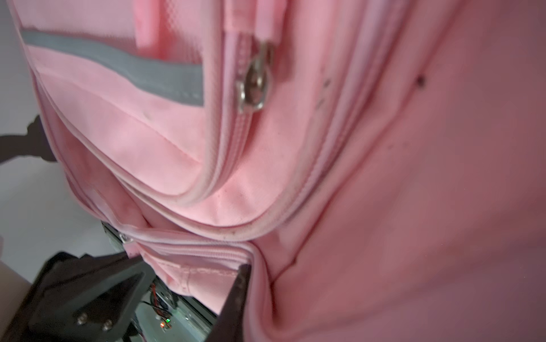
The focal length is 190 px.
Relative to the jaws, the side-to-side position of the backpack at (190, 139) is 0.03 m left.
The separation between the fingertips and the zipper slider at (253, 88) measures 0.08 m.
